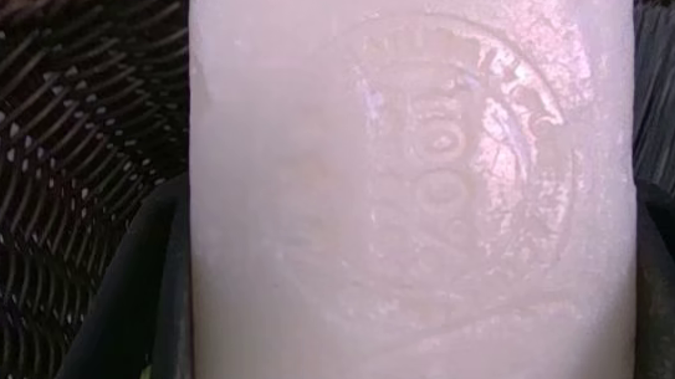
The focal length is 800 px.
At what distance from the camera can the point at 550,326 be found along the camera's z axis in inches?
3.71

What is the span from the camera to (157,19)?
22.9 centimetres

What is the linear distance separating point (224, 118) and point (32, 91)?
6.31 inches

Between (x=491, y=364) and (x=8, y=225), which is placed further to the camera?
(x=8, y=225)

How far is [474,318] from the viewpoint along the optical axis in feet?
0.309

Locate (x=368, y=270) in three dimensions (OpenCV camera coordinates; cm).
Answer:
(0.4, 1.0, 9.4)

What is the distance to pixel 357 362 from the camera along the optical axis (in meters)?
0.094

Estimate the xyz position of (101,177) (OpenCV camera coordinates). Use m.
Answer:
(-0.079, -0.004, 0.269)

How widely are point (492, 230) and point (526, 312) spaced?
1.1cm

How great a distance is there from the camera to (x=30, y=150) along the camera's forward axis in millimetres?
242

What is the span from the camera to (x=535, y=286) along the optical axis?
0.094 meters

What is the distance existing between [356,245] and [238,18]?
0.031m

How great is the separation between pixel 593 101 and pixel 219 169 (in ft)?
0.148

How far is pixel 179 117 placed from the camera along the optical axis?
26.5 centimetres

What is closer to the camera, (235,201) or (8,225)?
(235,201)

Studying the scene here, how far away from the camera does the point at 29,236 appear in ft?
0.776

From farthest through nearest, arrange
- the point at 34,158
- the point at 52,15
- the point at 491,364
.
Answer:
the point at 34,158
the point at 52,15
the point at 491,364

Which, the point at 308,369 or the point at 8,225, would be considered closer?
the point at 308,369

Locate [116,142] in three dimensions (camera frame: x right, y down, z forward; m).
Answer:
(-0.073, -0.015, 0.265)

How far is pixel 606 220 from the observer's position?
0.096 meters

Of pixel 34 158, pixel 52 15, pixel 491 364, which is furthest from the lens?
pixel 34 158

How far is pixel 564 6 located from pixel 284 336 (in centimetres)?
5.1
